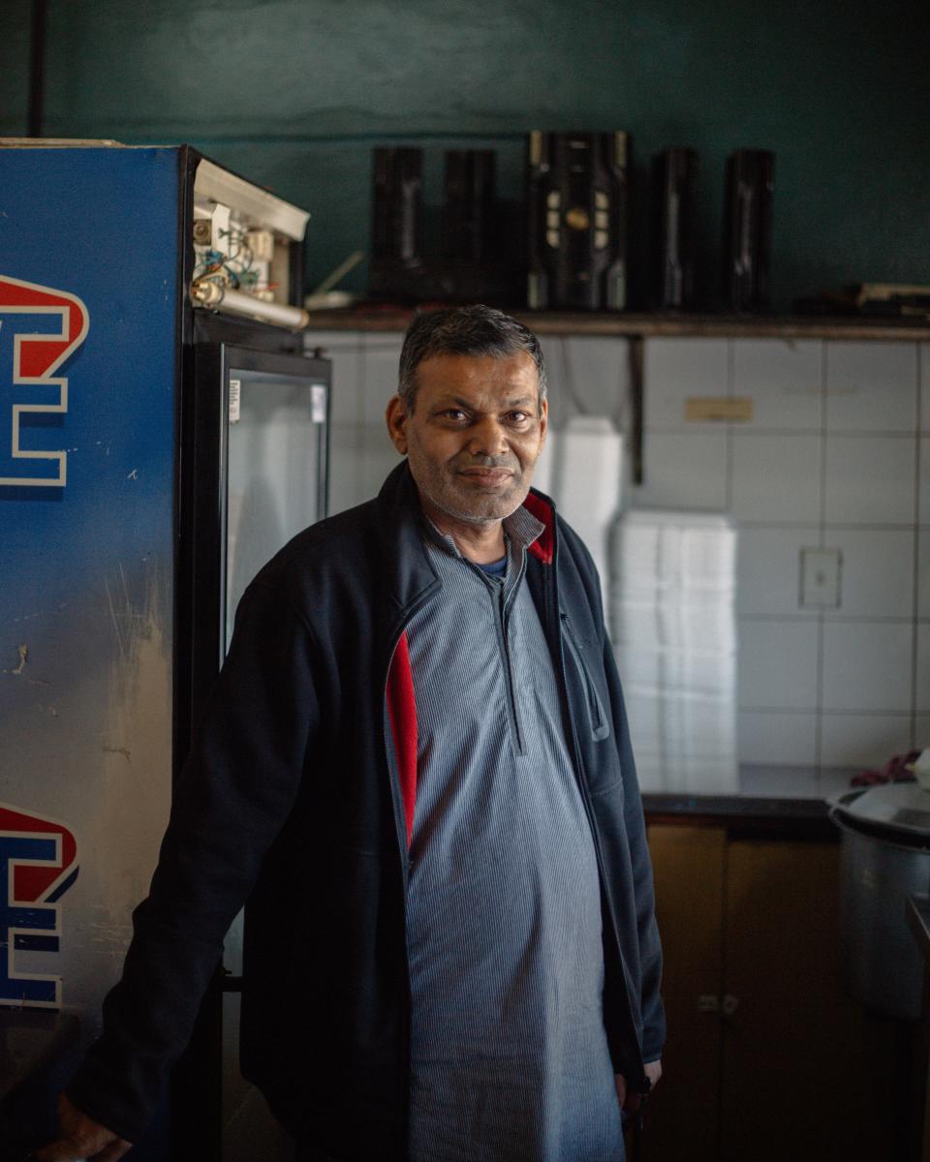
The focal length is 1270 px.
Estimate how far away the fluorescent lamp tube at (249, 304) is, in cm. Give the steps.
Edges: (189, 290), (309, 320)
Physical size ≈ 18.8 cm
Size in pixels = √((309 − 189)² + (320 − 290)²) = 124 px
Depth = focal length × physical size / size in pixels = 1270 × 18.8 / 124 = 192.5 cm
